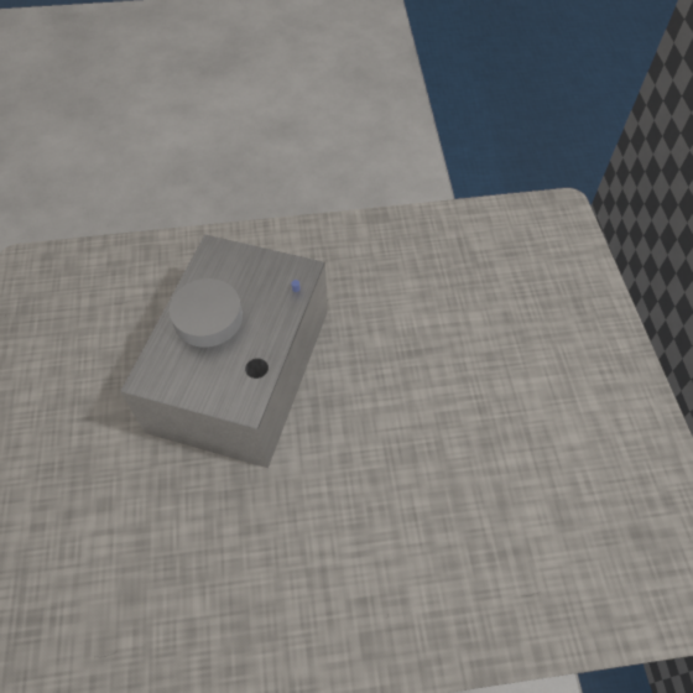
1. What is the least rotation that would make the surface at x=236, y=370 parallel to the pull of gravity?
90 deg
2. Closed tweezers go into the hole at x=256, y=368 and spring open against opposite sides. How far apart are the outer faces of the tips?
1.4 cm
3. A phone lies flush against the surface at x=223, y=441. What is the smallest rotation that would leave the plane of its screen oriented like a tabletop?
90 deg
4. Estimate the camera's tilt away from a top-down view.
32 deg
